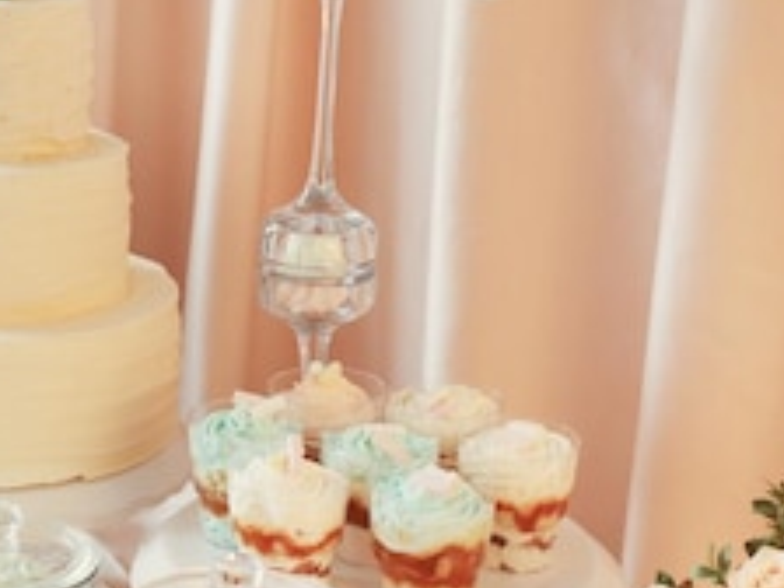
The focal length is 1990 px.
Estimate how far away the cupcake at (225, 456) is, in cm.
121.3
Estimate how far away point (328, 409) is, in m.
1.27
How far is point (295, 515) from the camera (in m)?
1.13
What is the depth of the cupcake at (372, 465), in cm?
118.8
